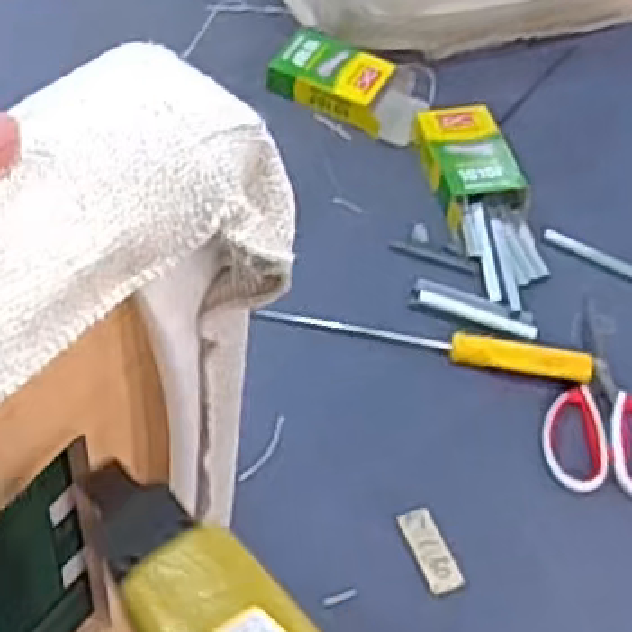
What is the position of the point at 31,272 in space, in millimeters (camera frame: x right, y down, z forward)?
(-92, -14, 335)

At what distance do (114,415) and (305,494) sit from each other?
37.8cm

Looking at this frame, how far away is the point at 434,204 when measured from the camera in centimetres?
97.1

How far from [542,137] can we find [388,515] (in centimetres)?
44.9

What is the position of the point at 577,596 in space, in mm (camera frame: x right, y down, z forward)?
(187, 201, 797)

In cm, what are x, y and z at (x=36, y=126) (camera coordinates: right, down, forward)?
(-9.7, -6.6, 35.5)

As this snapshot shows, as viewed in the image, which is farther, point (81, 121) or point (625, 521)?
point (625, 521)

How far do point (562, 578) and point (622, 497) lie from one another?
0.266ft

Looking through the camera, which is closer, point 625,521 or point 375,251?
point 625,521

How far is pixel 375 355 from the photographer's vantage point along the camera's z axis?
865 millimetres

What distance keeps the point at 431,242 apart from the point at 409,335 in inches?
4.28

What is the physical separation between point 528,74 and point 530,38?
0.057 meters

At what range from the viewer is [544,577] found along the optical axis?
0.799 m

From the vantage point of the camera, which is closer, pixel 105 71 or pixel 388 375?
pixel 105 71

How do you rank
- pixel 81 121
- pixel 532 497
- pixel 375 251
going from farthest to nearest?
pixel 375 251
pixel 532 497
pixel 81 121

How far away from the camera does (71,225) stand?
345 millimetres

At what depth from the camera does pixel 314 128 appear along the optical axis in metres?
1.009

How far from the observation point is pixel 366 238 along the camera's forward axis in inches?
37.29

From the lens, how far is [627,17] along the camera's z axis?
1.179m

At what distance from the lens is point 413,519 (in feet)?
2.601

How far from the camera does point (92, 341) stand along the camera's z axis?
38.5 centimetres

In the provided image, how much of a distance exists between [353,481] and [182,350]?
16.60 inches

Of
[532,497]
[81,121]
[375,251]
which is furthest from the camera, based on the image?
[375,251]
